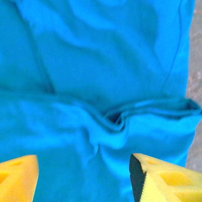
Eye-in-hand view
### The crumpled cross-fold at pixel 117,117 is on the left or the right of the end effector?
Right.

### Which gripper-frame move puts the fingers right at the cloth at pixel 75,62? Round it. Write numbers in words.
Left by one centimetre; up by four centimetres; forward by nine centimetres.

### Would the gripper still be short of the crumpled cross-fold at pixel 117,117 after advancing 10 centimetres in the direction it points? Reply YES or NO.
NO.

